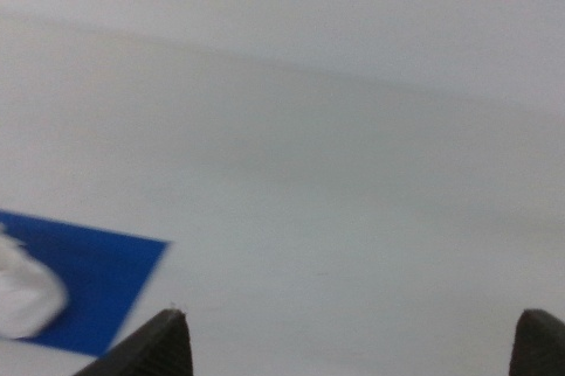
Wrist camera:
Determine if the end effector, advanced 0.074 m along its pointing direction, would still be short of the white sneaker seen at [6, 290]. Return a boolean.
true
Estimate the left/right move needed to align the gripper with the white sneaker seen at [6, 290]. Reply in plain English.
Laterally, the white sneaker seen at [6, 290] lies away from the gripper tips by 0.198 m to the left.
